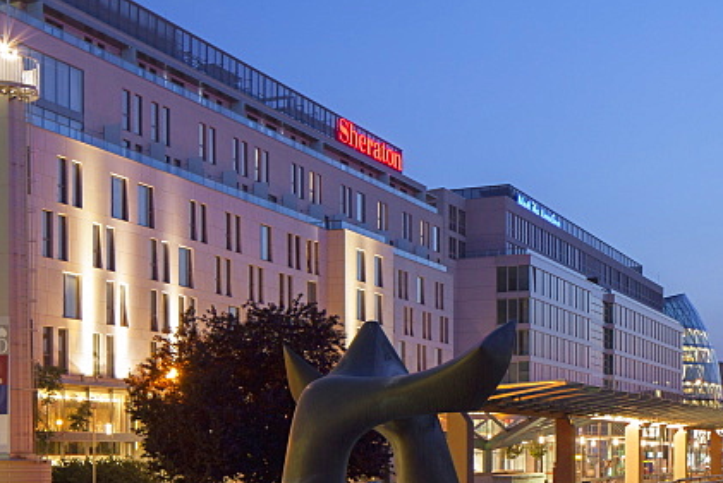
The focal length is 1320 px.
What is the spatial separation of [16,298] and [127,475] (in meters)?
9.29

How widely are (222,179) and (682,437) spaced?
3491cm

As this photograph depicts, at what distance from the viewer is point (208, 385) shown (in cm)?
2710

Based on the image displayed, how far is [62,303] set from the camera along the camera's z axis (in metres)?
62.3

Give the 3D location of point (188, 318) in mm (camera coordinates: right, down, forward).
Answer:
(-4528, 2028, 35097)

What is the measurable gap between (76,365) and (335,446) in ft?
165

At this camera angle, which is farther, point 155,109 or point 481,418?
point 155,109

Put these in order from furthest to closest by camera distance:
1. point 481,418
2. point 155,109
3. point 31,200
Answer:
point 155,109
point 31,200
point 481,418

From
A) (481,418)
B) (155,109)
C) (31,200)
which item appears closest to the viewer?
(481,418)

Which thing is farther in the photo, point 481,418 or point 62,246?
point 62,246

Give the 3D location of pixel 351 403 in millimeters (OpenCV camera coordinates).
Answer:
(-103, 1761, 14449)

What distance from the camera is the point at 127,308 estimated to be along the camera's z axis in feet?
220

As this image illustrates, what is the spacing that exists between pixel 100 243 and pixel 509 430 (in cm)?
3227

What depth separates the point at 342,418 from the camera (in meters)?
14.5

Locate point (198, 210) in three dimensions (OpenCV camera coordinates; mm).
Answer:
(-8935, -1713, 73490)

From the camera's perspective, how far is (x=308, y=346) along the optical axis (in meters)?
29.1

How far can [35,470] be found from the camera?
51645 mm

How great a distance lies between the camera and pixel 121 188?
6694cm

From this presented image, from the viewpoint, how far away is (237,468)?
27080 mm

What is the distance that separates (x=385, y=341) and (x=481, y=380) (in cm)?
302

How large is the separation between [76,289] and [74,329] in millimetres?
1862

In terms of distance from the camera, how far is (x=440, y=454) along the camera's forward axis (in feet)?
53.6

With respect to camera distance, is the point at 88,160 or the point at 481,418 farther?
the point at 88,160
